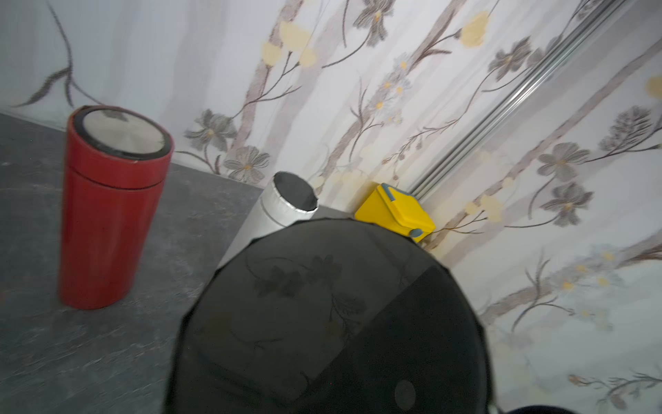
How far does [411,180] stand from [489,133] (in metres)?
0.276

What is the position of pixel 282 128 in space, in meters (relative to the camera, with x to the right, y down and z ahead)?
(-0.127, -0.169, 0.546)

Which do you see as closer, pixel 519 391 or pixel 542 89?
pixel 519 391

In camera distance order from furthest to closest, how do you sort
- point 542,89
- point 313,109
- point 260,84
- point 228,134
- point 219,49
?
point 542,89
point 313,109
point 228,134
point 260,84
point 219,49

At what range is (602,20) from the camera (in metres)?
0.603

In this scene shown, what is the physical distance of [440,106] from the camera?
2.211 feet

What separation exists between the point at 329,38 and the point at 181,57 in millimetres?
270

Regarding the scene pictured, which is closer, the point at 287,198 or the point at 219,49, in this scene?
the point at 287,198

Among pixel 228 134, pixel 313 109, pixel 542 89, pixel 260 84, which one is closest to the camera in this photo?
pixel 260 84

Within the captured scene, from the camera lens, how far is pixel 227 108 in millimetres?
475

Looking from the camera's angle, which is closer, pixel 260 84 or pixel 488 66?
pixel 260 84

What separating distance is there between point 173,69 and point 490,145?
0.857 meters

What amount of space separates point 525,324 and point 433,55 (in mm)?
686

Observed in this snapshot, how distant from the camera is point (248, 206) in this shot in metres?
0.536

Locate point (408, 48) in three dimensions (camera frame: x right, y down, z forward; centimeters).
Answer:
(16.4, -33.4, 52.7)

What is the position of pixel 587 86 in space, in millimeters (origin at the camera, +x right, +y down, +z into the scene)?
(659, -291, 605)

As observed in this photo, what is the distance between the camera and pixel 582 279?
547mm

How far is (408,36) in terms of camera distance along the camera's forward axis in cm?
51.0

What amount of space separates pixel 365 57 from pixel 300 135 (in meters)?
0.219

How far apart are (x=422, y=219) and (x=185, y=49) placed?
0.733 m

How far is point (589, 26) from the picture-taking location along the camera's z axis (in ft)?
2.024

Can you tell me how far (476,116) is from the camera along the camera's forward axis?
2.463 ft

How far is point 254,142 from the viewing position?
1.779 ft
